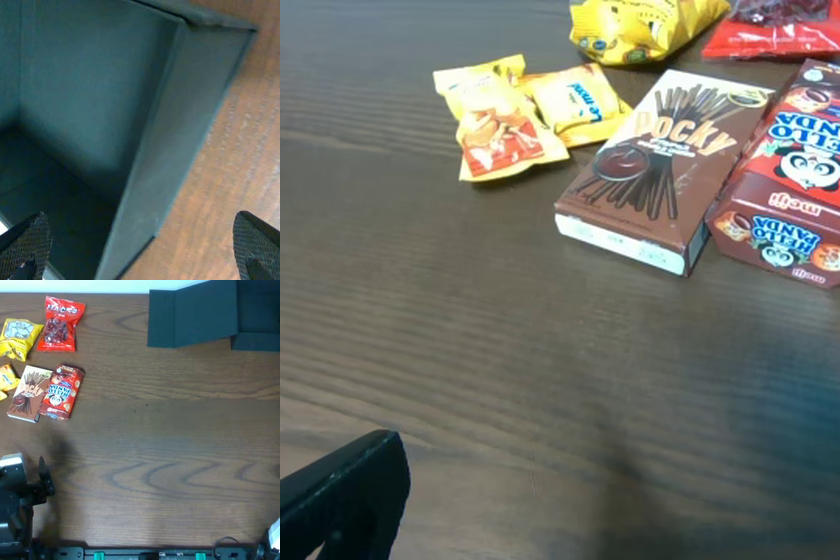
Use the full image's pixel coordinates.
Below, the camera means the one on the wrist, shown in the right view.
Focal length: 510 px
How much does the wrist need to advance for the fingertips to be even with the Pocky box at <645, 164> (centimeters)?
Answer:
21 cm
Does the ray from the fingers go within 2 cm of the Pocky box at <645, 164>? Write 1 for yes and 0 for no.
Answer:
1
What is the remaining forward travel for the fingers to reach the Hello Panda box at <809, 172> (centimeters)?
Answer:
18 cm
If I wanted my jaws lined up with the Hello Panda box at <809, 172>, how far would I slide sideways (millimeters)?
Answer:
right: 87 mm
